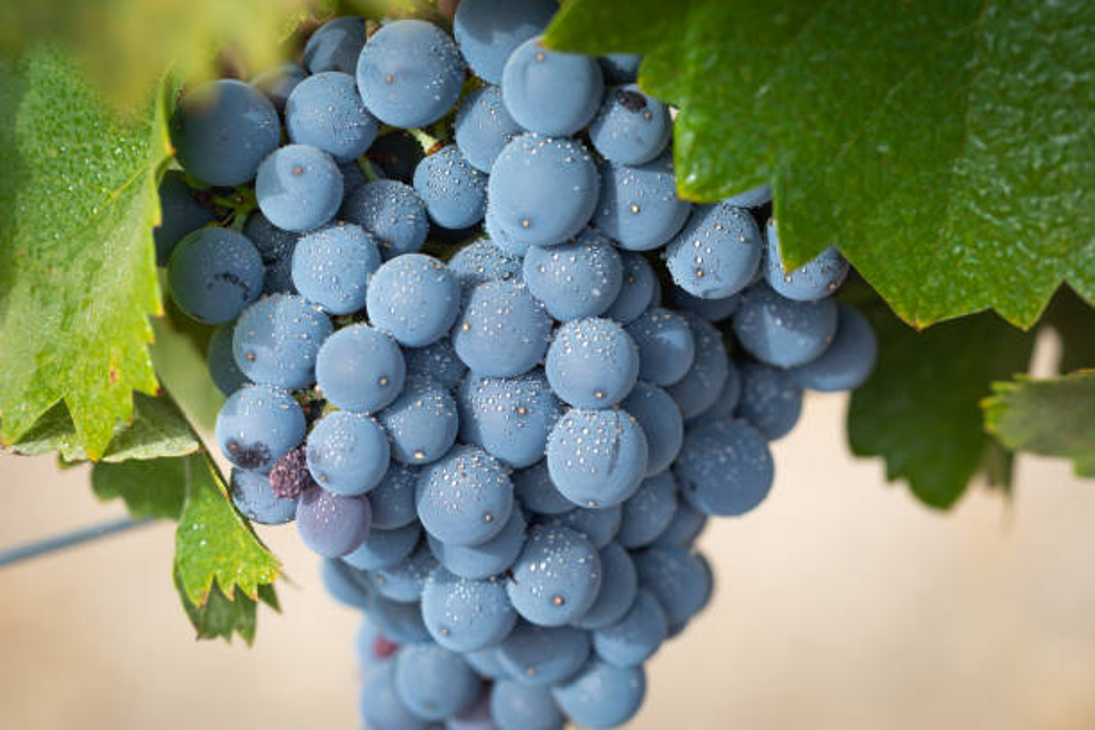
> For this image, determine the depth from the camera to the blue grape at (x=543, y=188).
19.0 centimetres
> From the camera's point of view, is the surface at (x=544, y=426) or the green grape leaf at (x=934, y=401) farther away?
The green grape leaf at (x=934, y=401)
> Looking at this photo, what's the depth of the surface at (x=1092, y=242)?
19.7 centimetres
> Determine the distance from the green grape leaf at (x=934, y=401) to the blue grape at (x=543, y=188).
11.9 centimetres
